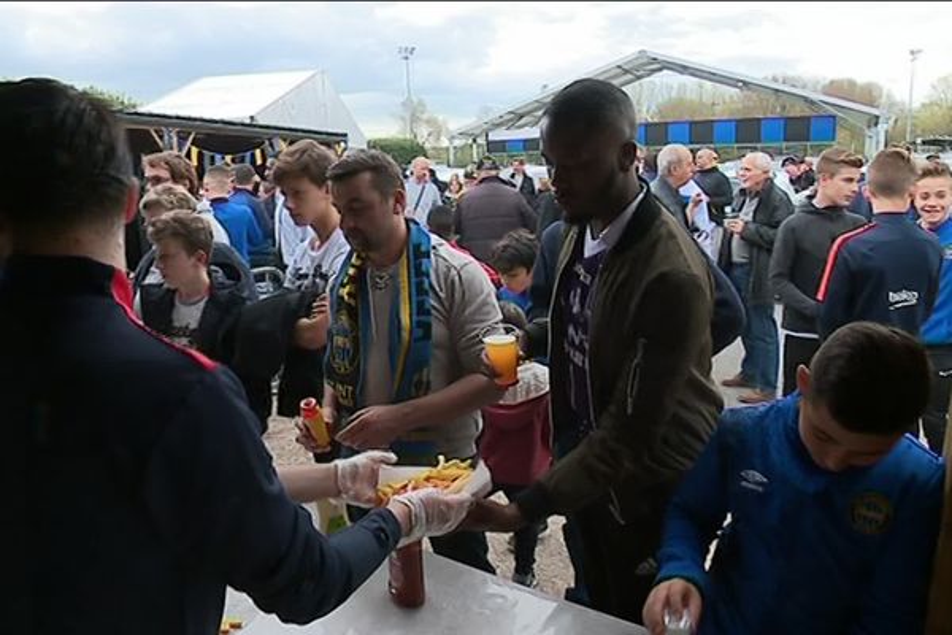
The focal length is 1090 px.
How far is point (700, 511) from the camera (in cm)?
207.1
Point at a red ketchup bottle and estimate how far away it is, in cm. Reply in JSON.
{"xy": [408, 577], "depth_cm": 214.5}
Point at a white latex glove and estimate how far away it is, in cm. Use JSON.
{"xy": [433, 511], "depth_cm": 194.6}
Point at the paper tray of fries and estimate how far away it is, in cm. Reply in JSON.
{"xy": [435, 478], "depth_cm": 214.2}
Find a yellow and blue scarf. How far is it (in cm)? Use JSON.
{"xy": [400, 326], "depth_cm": 268.6}
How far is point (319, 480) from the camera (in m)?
2.088
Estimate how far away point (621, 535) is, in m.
2.321
